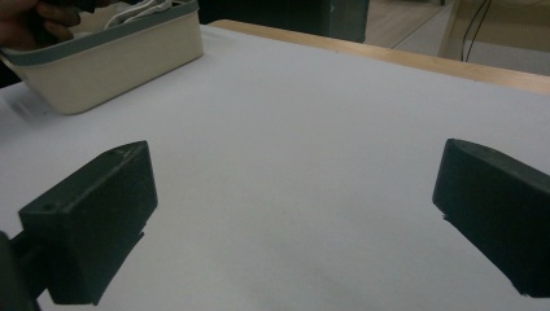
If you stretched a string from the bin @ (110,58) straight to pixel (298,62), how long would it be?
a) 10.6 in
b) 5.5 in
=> a)
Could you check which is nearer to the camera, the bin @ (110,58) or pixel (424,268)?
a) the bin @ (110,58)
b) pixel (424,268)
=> b)
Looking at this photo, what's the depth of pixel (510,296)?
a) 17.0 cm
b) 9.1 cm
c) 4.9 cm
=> a)
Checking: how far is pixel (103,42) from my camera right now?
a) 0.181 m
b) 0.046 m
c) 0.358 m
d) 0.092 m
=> c)
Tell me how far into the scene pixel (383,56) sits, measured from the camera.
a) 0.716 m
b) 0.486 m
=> b)
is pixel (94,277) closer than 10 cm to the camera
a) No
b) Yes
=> b)
